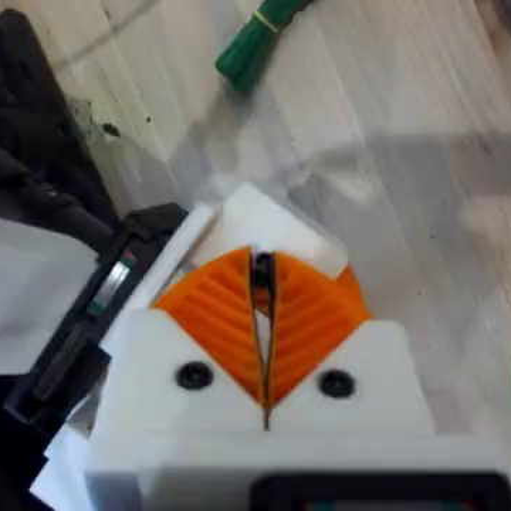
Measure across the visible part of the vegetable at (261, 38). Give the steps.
Physical span ≈ 2.4 cm
Opposite edges: (244, 26), (273, 46)
Span in pixels = √((273 - 244)² + (46 - 26)²) = 35 px
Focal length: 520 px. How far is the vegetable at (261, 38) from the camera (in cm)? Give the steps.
Distance = focal length · physical span / span in pixels = 520 · 2.4 / 35 = 35.7 cm
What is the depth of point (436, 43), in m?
0.34
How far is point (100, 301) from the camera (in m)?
0.20
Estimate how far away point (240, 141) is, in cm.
37.5
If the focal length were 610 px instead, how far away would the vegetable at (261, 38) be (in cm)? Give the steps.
Distance = focal length · physical span / span in pixels = 610 · 2.4 / 35 = 41.8 cm
